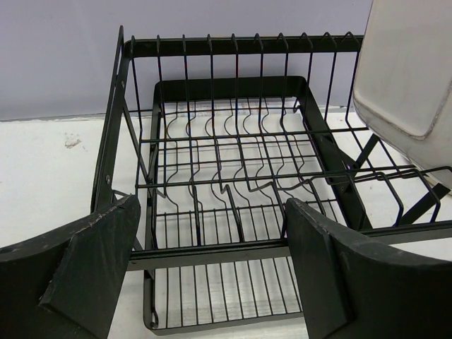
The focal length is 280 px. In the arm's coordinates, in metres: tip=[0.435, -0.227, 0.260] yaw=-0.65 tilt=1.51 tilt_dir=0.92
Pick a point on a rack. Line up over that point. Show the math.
Rack: pixel (229, 162)
Spot straight below the gripper: (200, 299)
Gap right in the picture ≈ 0.037 m
Gap up in the picture ≈ 0.213 m
Picture right, in the arm's axes = (cos(yaw), sin(yaw)) = (cos(-0.65), sin(-0.65)) = (0.796, -0.605)
Picture up, in the arm's axes = (-sin(yaw), cos(yaw)) = (0.605, 0.796)
Move = gap right × picture right + gap up × picture up = 0.037 × (0.796, -0.605) + 0.213 × (0.605, 0.796) = (0.158, 0.147) m
Goal = tip + move = (0.435, -0.227) + (0.158, 0.147) = (0.593, -0.080) m
Distance to move = √(0.158² + 0.147²) = 0.216 m
Already lined up (within 0.02 m)? 0.216 ≥ 0.02, so no
